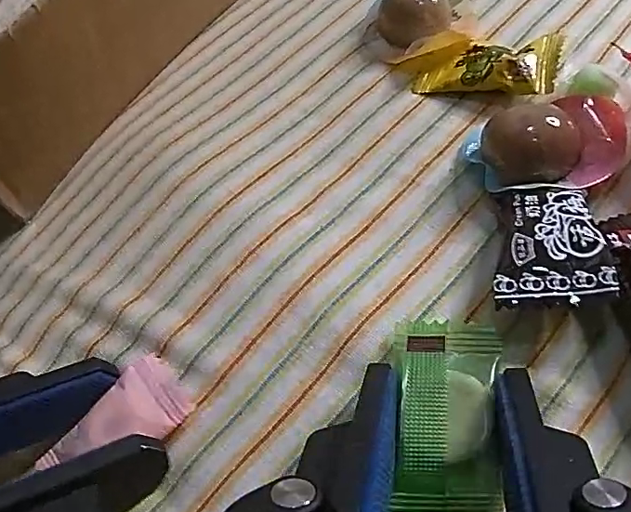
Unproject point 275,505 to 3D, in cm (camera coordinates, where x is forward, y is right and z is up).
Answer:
(7.8, -0.7, -3.6)

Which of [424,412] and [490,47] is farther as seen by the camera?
[490,47]

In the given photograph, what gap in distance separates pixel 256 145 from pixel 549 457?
0.130m

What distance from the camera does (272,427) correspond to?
131mm

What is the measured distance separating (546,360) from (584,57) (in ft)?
0.354

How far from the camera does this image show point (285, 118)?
184mm

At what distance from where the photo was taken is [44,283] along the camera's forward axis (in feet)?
0.562

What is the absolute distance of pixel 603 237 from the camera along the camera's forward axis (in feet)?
0.401

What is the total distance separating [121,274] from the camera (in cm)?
16.5

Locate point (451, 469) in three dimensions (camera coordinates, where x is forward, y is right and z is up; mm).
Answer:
(107, 26, -43)

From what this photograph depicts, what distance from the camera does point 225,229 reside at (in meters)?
0.163

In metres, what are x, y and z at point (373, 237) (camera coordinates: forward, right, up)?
(0.152, 0.015, 0.005)

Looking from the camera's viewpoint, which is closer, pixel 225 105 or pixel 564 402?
pixel 564 402

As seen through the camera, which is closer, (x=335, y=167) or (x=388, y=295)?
(x=388, y=295)

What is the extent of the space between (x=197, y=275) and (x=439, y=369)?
0.073 m

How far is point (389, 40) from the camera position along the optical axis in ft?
0.621

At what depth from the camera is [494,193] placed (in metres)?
0.143

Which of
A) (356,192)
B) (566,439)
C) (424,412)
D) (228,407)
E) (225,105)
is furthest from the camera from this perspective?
(225,105)

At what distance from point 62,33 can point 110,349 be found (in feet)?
0.325

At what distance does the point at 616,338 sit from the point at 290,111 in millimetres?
123

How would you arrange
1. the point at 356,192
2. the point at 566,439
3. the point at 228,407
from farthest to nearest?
the point at 356,192 → the point at 228,407 → the point at 566,439

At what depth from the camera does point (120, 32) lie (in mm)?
183

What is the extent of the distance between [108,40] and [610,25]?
0.584 feet
